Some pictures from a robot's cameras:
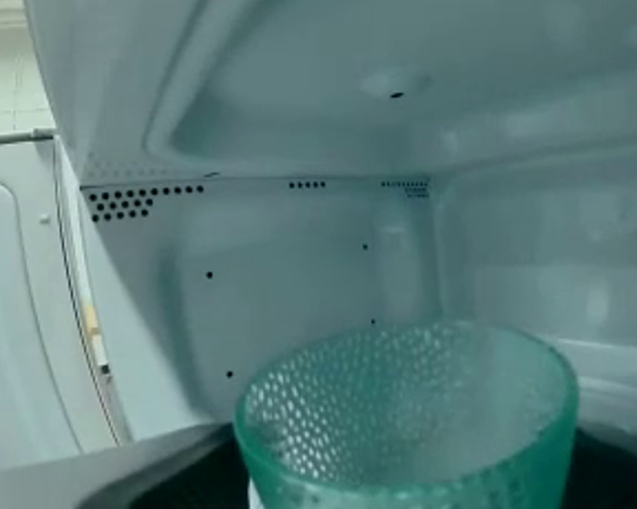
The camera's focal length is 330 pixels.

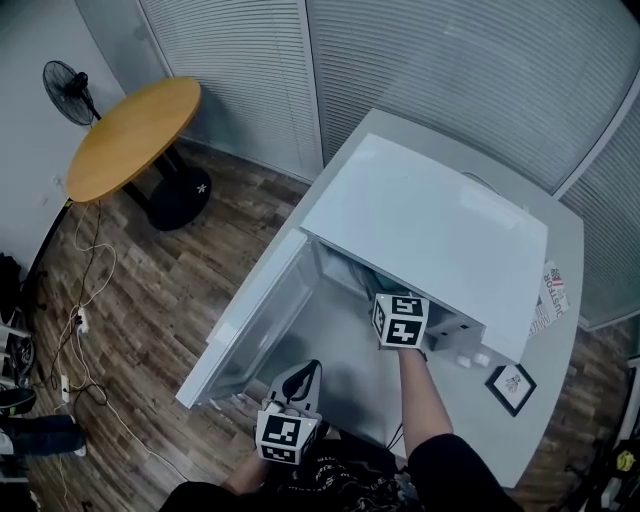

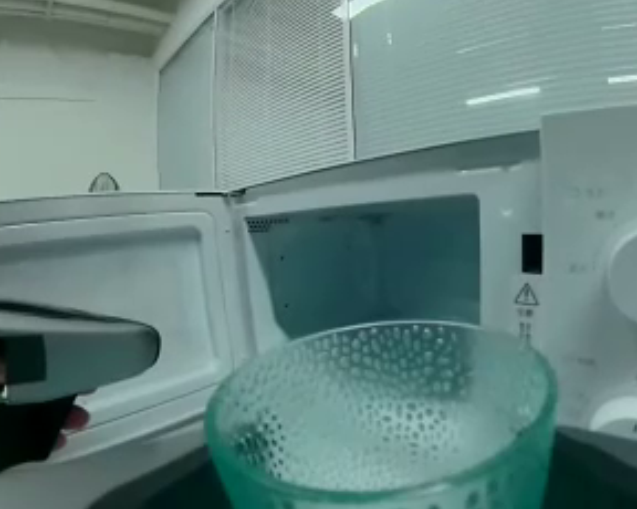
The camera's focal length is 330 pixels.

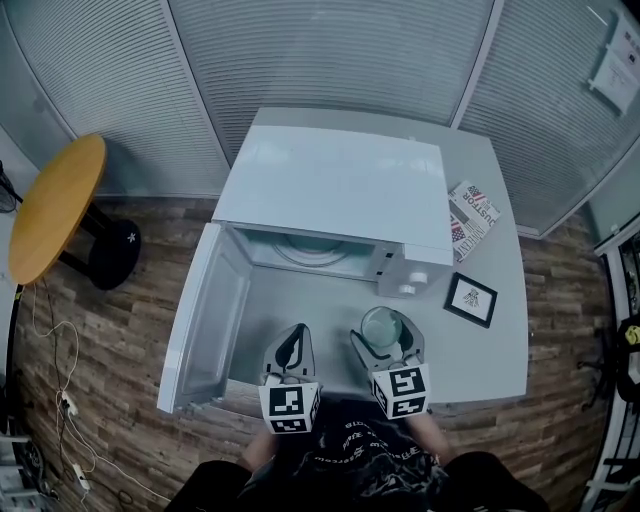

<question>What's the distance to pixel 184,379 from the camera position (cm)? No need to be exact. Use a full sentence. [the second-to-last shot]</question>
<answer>The camera is separated from pixel 184,379 by 36 cm.</answer>
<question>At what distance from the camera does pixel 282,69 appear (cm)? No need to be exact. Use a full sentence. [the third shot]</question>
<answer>Pixel 282,69 has a depth from the camera of 144 cm.</answer>
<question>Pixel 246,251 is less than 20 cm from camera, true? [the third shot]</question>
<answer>nope</answer>
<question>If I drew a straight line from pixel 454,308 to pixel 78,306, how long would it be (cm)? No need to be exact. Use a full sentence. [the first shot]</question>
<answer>The actual distance between pixel 454,308 and pixel 78,306 is close to 27 cm.</answer>
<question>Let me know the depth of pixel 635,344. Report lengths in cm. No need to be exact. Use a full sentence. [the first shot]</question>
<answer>In camera coordinates, pixel 635,344 has a depth of 16 cm.</answer>
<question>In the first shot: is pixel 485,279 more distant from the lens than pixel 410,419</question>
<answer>yep</answer>
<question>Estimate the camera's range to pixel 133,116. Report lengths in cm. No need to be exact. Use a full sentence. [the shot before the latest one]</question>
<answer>From the lens, pixel 133,116 is about 269 cm away.</answer>
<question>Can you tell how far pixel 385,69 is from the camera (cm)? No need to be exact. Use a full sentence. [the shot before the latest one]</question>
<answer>Relative to the camera, pixel 385,69 sits at a depth of 102 cm.</answer>
